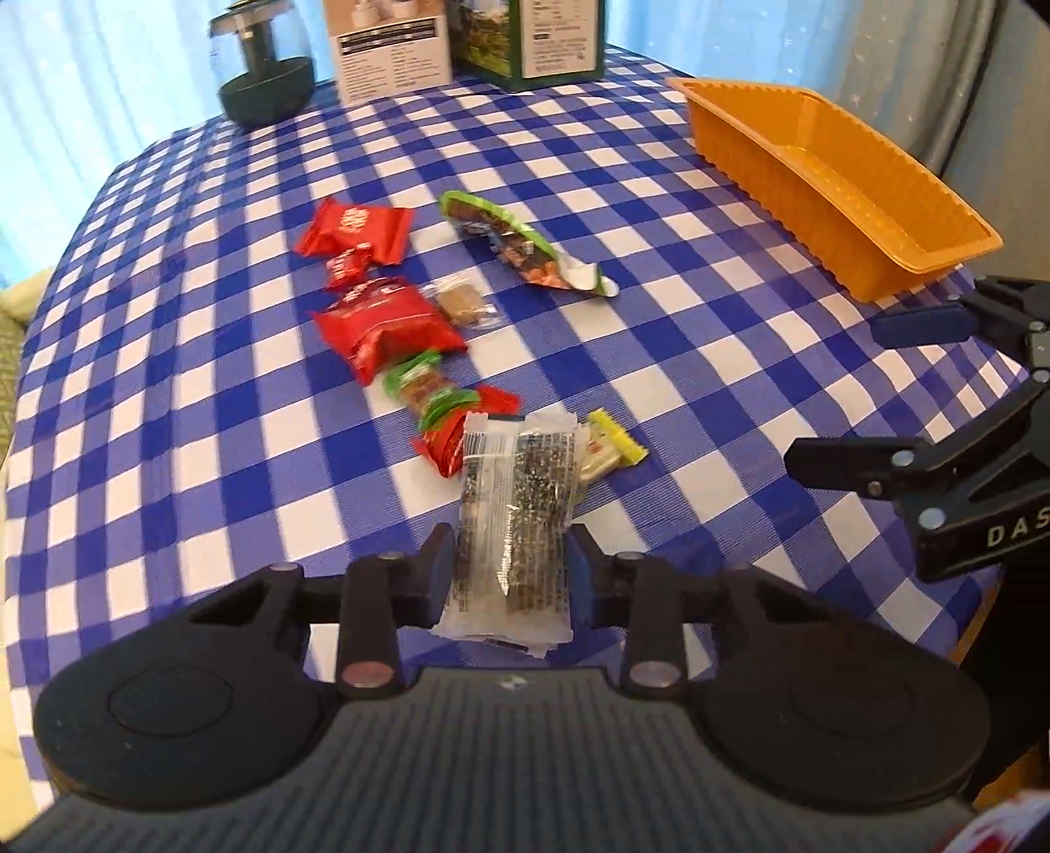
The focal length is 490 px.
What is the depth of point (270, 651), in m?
0.060
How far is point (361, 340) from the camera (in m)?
0.216
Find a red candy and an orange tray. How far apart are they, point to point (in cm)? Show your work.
Red candy: pixel (384, 321), depth ≈ 22.1 cm
Orange tray: pixel (869, 211), depth ≈ 34.5 cm
Offset in the image plane ≈ 42.7 cm
Depth offset = 34.5 - 22.1 = 12.4 cm
Total distance = √(offset in the image plane² + depth offset²) = √(42.7² + 12.4²) = 44.5 cm
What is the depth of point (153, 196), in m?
0.385
